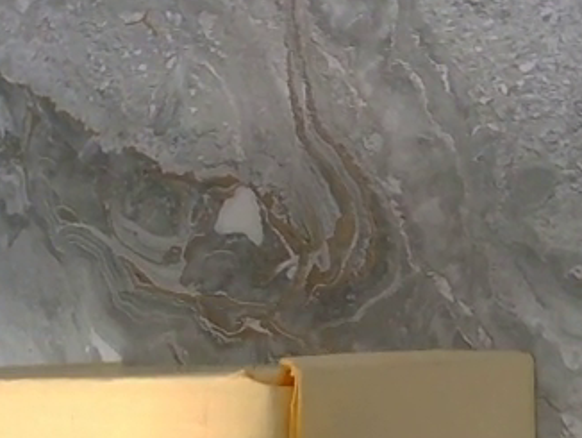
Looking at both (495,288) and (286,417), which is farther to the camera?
(495,288)

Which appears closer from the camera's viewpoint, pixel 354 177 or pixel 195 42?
pixel 354 177

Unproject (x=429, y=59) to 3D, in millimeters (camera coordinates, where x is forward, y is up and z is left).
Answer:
(203, 46, -40)

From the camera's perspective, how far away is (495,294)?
0.18 metres

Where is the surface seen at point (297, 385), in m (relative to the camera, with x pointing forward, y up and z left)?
(0.095, -0.023, -0.001)

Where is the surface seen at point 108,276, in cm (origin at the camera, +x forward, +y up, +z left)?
(27.3, -2.2, 7.1)

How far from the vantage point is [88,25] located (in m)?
0.30

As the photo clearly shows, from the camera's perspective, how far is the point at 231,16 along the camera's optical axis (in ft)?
0.83

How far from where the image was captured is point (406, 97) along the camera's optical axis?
20.6 centimetres

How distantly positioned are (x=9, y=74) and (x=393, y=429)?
286 mm

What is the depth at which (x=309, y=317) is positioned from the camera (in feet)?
0.70

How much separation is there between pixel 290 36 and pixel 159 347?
118mm

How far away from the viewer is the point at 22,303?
302 millimetres

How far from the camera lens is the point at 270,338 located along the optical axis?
22.2 cm

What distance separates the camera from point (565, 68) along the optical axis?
180mm

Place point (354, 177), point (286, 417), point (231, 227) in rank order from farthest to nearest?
point (231, 227) > point (354, 177) > point (286, 417)

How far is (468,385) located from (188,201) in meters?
0.14

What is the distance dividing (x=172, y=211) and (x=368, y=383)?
6.30 inches

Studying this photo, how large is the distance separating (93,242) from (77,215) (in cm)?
1.6

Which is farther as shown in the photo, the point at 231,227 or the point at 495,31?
the point at 231,227

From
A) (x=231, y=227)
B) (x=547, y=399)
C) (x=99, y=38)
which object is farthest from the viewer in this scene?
(x=99, y=38)

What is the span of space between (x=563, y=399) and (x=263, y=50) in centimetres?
14.7

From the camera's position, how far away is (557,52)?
0.595 feet
